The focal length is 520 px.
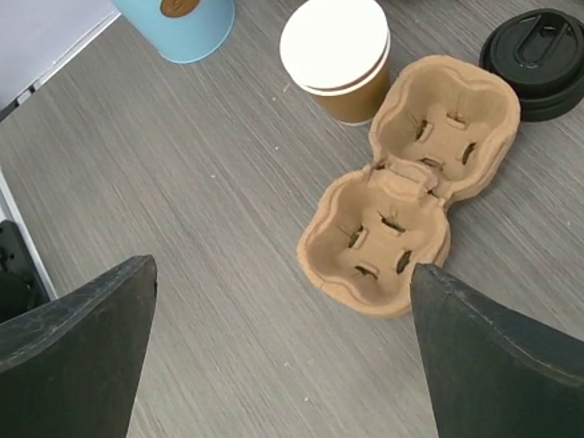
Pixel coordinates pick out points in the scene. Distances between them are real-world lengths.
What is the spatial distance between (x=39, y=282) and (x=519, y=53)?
53.1cm

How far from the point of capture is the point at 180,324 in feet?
1.674

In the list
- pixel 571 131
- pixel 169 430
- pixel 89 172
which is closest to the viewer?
pixel 571 131

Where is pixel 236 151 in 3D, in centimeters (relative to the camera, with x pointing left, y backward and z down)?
(5.8, -54.1, -7.1)

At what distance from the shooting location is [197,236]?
52.9 centimetres

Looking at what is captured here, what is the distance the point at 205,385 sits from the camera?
0.486 m

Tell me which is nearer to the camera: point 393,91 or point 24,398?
point 24,398

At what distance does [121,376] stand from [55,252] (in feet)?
1.687

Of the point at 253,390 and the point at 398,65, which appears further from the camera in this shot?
the point at 398,65

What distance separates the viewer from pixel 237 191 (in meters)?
0.528

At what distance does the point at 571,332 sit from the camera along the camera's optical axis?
0.402m

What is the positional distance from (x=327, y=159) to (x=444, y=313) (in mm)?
394

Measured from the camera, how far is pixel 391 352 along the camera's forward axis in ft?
1.447

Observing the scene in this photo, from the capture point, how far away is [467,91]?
0.419 m

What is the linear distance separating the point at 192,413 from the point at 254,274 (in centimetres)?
14.0

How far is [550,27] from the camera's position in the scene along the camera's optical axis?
1.403 ft

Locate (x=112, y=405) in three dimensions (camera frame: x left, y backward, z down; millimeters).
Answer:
(40, -116, 41)

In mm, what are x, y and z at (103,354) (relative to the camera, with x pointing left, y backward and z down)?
(40, -109, 29)

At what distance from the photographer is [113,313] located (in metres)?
0.115

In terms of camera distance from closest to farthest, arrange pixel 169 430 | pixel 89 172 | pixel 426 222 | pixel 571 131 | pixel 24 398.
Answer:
1. pixel 24 398
2. pixel 426 222
3. pixel 571 131
4. pixel 169 430
5. pixel 89 172

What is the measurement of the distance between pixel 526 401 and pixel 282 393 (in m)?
0.405

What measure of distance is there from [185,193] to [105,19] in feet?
1.114

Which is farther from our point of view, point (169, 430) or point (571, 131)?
point (169, 430)
